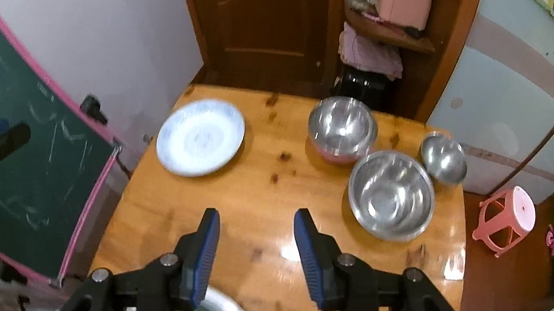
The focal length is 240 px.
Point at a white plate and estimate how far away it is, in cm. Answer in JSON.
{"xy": [200, 137], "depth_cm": 46.4}
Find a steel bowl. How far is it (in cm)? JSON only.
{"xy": [342, 126], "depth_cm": 39.9}
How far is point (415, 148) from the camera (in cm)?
40.1
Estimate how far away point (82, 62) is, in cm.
70.6
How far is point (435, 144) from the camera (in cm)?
34.6
